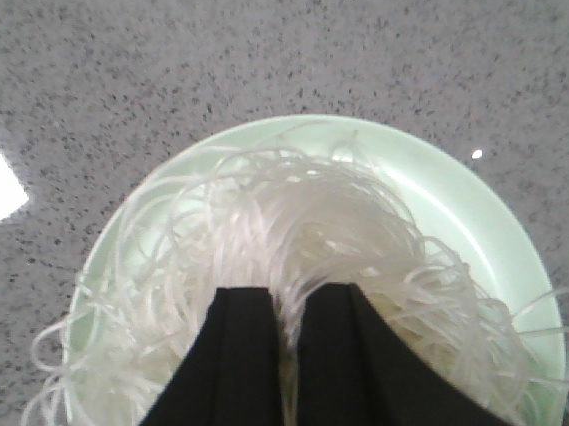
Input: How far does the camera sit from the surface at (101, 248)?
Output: 207 mm
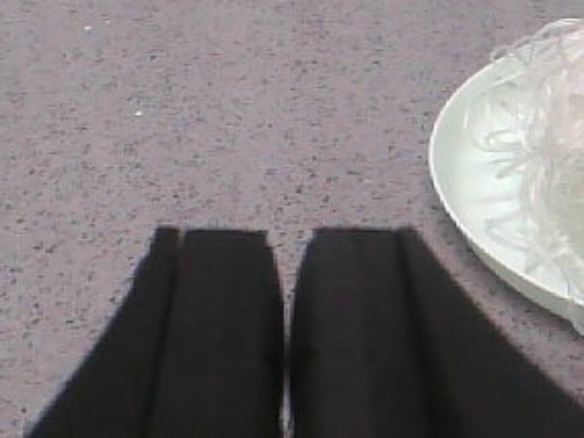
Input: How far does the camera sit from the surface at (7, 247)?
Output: 412 mm
